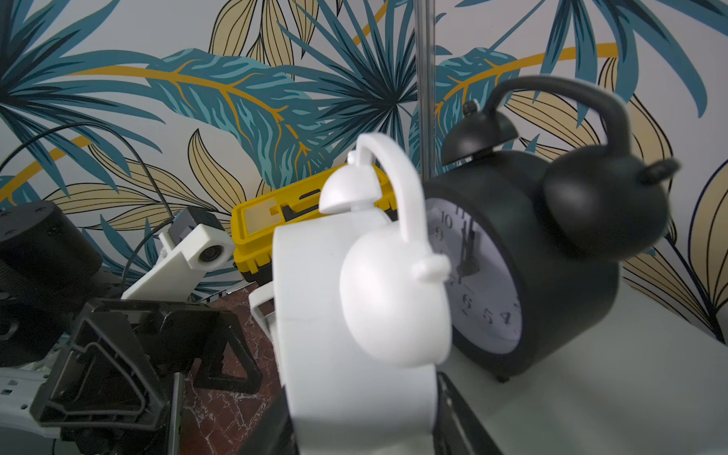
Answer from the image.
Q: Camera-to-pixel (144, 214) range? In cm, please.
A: 57.7 cm.
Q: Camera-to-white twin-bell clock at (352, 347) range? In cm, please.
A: 7.5 cm.
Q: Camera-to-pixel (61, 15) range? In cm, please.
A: 40.3 cm.
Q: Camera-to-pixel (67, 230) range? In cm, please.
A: 22.8 cm.
